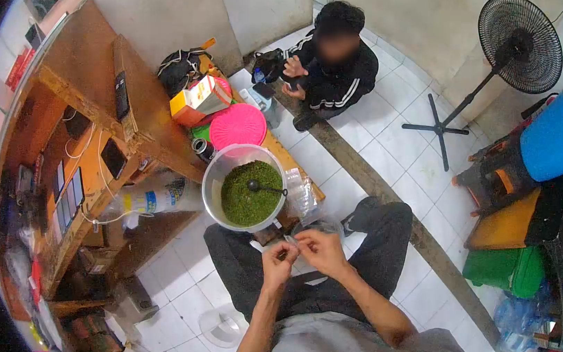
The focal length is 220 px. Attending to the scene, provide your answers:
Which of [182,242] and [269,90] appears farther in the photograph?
[269,90]

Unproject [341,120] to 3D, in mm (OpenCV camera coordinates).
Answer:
(416, -387, 1412)

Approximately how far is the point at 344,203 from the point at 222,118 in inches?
30.80

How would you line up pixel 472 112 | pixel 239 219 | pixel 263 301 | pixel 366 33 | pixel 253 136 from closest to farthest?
1. pixel 263 301
2. pixel 239 219
3. pixel 253 136
4. pixel 472 112
5. pixel 366 33

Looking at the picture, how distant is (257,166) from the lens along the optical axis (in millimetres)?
724

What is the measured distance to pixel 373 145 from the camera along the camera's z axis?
130.7cm

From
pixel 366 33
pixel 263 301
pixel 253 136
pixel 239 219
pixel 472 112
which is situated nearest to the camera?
pixel 263 301

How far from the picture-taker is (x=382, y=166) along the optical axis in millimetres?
1246

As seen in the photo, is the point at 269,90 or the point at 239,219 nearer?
the point at 239,219

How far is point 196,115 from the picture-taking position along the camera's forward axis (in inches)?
33.05

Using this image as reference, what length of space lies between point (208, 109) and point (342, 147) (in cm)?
86.4

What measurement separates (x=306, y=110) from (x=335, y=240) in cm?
96.5

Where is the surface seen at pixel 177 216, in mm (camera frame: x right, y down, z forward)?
(-617, 247, 1151)

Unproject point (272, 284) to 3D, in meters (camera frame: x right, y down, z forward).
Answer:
(-0.023, 0.228, 0.411)

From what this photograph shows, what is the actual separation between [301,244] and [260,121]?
57.7cm

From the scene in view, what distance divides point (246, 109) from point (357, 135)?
2.639 feet

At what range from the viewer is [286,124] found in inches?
56.79

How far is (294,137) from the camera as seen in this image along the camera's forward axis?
137.5 centimetres

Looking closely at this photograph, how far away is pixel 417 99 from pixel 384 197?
0.863 meters

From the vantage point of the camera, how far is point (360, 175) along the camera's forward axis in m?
1.248

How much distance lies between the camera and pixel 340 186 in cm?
122.5

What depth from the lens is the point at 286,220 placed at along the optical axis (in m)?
0.789
